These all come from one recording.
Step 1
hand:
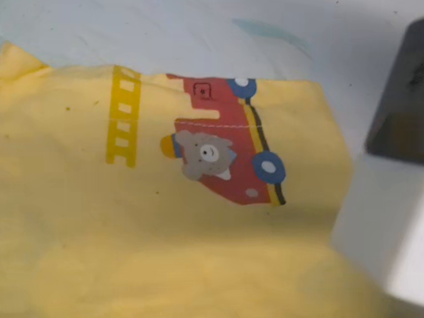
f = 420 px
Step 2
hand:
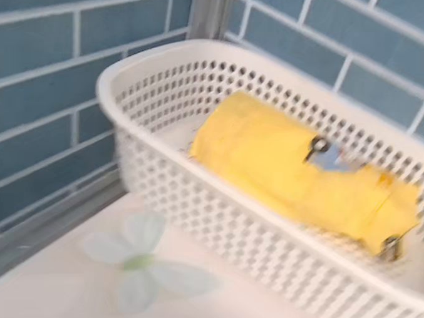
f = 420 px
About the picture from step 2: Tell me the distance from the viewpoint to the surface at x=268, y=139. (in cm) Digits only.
44.1

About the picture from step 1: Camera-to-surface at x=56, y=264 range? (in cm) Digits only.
14.9

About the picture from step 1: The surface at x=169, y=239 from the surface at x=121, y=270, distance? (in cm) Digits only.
2.2

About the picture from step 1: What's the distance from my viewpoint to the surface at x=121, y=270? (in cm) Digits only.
15.2

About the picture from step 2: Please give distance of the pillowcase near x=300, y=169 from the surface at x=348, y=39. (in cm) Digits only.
14.8

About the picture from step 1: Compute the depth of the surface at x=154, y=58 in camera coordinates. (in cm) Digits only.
23.5

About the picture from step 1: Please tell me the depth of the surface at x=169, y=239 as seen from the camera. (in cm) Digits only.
16.4

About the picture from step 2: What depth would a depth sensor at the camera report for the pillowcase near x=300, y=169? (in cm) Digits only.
42.8

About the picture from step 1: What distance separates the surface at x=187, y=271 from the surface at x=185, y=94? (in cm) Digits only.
9.4

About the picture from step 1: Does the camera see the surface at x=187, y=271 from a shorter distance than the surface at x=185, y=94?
Yes.

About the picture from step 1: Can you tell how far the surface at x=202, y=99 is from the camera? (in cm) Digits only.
22.4

